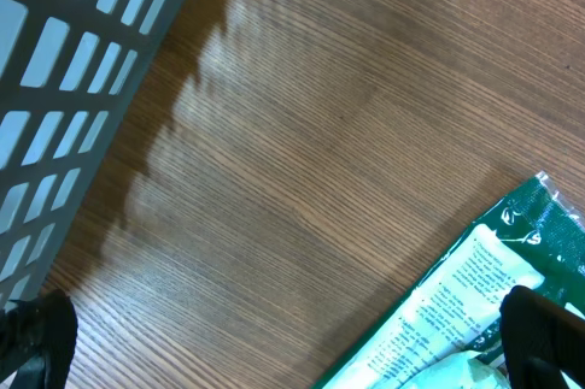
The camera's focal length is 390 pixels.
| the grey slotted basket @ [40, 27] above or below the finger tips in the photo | above |
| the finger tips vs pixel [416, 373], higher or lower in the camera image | higher |
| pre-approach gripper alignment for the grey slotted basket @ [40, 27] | 4 inches left; 2 inches up |
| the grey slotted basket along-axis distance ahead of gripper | 3 inches |
